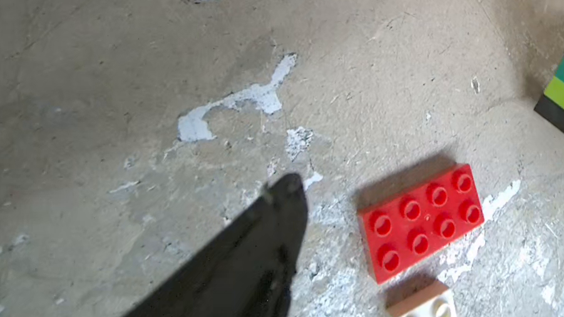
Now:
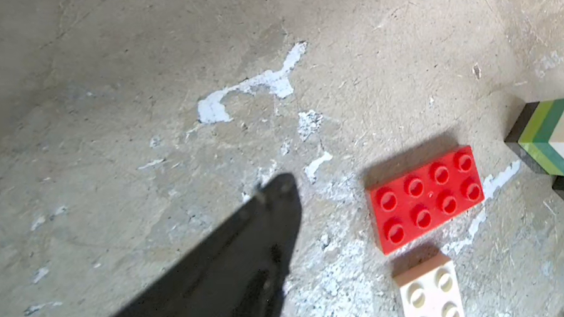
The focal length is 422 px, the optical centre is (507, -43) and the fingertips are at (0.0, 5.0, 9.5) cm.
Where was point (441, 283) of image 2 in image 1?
[438, 314]
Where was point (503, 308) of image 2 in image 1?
out of view
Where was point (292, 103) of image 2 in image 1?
[280, 119]
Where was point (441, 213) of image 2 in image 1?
[439, 238]
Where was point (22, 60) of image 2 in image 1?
out of view
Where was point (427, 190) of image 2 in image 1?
[424, 212]
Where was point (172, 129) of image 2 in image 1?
[149, 149]
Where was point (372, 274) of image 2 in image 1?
[363, 305]
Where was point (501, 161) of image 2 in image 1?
[501, 180]
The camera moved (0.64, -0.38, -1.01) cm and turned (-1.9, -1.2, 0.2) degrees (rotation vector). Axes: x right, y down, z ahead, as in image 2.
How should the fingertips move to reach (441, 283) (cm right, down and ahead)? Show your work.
Same point in image 1: (438, 314)
Lens distortion: small
Without the rotation = (438, 314) rotated by (1.9, 1.2, -0.2) degrees = (450, 290)
Parallax in x = 450 - 441 = 9 px, too small to triangulate
Depth ≈ 23.5 cm
Right of the camera ≈ -3.7 cm
Down from the camera ≈ 17.0 cm
Offset = (right, down, depth) - fingertips = (-3.7, 17.0, 23.5) - (0.0, 5.0, 9.5) = (-3.7, 12.0, 14.0) cm
Between the fingers? no
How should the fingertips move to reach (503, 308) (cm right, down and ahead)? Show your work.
Same point in image 1: out of view, so can't triangulate
Depth ≈ 26.4 cm
Right of the camera ≈ -0.3 cm
Down from the camera ≈ 20.6 cm
Offset = (right, down, depth) - fingertips = (-0.3, 20.6, 26.4) - (0.0, 5.0, 9.5) = (-0.3, 15.6, 16.9) cm
Between the fingers? no
